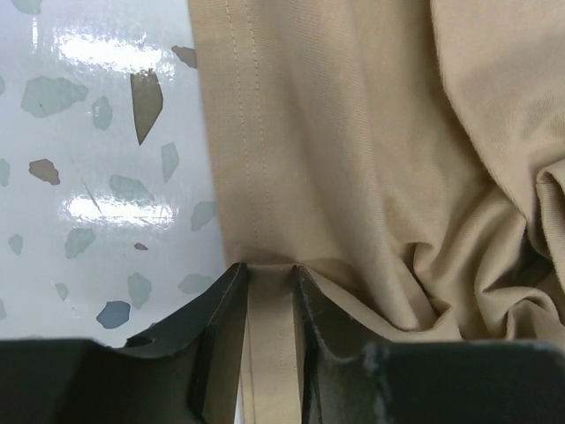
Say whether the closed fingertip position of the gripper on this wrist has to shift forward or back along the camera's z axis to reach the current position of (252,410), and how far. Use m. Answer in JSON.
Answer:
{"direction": "forward", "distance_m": 0.022}

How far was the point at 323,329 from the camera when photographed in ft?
0.265

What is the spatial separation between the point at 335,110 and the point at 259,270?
0.073 m

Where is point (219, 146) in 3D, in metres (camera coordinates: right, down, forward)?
(-0.027, -0.026, 0.133)

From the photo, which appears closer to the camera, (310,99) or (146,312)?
(310,99)

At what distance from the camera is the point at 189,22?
118 millimetres

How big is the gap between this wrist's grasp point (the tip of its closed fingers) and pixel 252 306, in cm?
1.9

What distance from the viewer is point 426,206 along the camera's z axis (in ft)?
0.477

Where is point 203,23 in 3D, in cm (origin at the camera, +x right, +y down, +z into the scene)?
(-3.0, -6.7, 11.9)

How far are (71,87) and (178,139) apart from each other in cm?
4.0

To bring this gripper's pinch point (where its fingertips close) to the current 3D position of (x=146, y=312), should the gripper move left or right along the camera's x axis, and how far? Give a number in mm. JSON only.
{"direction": "left", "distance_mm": 54}

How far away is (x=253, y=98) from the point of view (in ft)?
0.420

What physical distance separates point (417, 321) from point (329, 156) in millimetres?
80

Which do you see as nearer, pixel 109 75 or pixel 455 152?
pixel 109 75

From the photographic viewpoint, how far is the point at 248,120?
13.0 cm

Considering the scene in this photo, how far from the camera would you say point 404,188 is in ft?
0.467

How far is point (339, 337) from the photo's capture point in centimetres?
7.4

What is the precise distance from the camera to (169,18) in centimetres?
11.7

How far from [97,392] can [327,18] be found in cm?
10.9

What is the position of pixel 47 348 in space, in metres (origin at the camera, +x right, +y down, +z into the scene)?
(-0.023, 0.013, 0.033)

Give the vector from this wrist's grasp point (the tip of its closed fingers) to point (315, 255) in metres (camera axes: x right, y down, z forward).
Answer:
(0.020, -0.007, 0.001)

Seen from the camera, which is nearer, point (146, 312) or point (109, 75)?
point (109, 75)

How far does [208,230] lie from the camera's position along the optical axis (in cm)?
14.3
